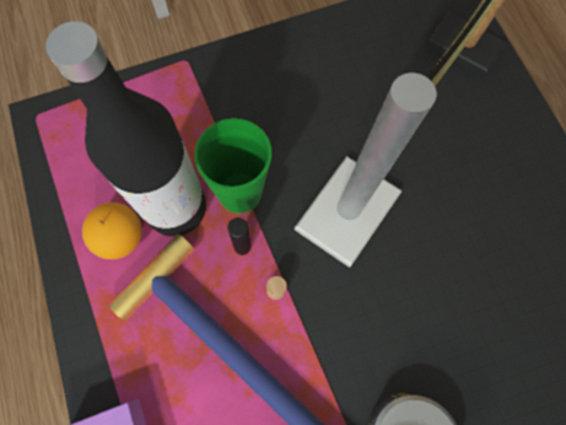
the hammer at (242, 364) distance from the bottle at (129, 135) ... 0.27 meters
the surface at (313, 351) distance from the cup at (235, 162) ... 0.23 meters
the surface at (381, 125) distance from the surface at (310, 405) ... 0.31 meters
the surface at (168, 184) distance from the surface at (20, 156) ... 0.29 meters
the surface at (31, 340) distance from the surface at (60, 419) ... 0.25 meters
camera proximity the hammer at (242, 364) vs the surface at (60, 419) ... the hammer at (242, 364)
